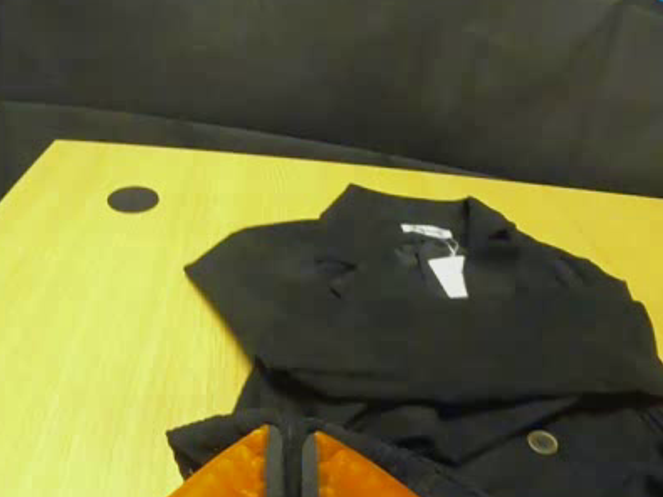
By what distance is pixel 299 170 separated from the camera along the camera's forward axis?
634 millimetres

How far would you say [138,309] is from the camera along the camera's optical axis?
1.222 feet

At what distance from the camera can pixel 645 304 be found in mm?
480

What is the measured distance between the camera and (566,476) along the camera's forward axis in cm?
27.5

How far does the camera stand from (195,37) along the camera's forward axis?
0.680 meters

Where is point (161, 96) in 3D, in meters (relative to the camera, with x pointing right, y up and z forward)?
(-0.253, 0.257, 0.737)

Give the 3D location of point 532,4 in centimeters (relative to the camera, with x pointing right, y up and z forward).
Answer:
(29.5, 38.8, 64.7)

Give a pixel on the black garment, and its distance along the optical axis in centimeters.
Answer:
(469, 358), 34.6 centimeters

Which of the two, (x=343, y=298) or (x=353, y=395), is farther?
(x=343, y=298)

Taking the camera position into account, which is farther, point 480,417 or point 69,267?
point 69,267

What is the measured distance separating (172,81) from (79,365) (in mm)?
554

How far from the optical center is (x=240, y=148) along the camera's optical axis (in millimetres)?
801

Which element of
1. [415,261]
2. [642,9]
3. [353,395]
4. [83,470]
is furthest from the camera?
[642,9]

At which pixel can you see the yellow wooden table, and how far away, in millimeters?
(15, 392), 281 millimeters

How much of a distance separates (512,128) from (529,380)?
0.564 meters

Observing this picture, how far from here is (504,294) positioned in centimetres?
44.0

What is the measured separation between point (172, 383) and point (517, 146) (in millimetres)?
679

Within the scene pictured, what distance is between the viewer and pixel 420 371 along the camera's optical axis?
0.329 metres
